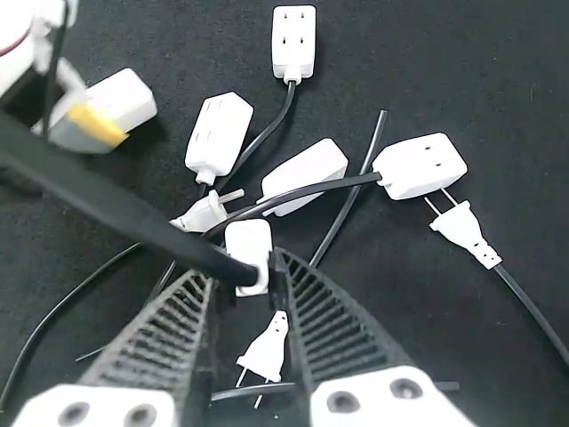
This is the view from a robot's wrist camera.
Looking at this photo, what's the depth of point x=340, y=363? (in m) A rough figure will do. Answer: 0.09 metres
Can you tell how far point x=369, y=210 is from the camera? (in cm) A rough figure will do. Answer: 24 centimetres
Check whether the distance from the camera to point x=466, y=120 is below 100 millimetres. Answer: No
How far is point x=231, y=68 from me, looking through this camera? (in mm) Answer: 289 millimetres
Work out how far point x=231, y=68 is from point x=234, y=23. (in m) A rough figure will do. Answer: 0.04 metres
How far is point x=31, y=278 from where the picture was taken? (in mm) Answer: 236 millimetres
